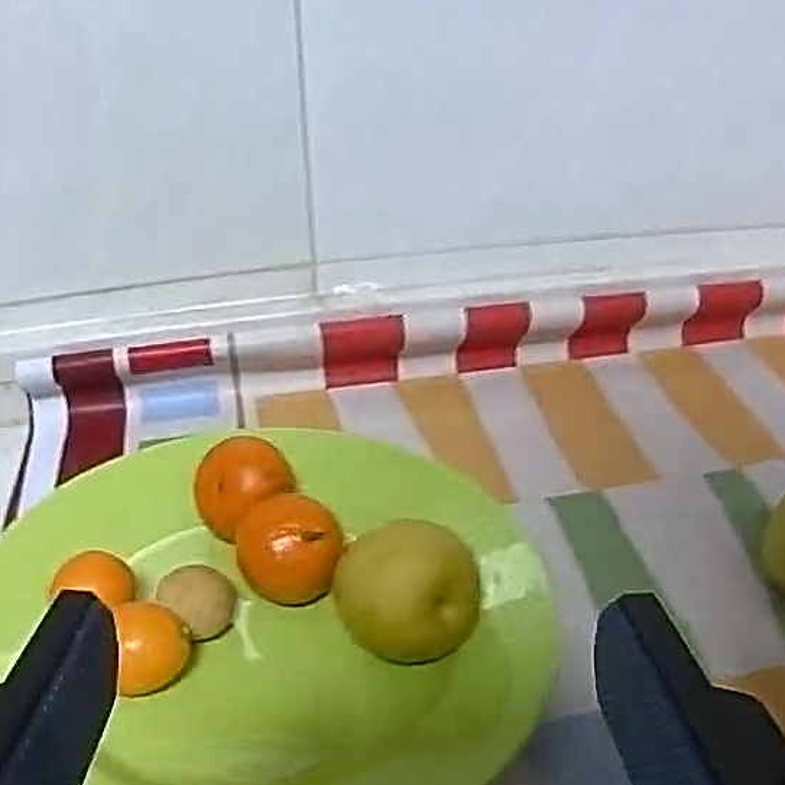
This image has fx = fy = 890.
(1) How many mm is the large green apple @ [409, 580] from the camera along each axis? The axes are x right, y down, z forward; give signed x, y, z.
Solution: (18, 66, 283)
